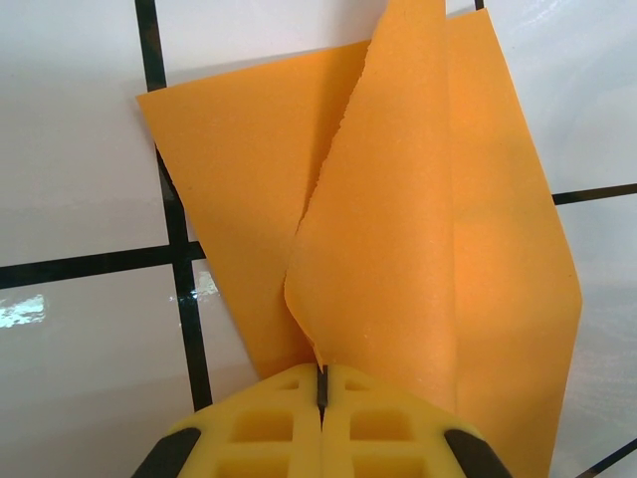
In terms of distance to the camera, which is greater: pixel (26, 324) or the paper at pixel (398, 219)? paper at pixel (398, 219)
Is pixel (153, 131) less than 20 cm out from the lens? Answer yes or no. yes
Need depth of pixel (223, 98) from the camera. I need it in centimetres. 8.8
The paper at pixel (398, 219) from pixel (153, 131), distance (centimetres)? 5.8
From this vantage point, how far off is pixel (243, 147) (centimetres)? 8.9
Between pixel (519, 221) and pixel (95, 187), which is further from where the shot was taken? pixel (519, 221)
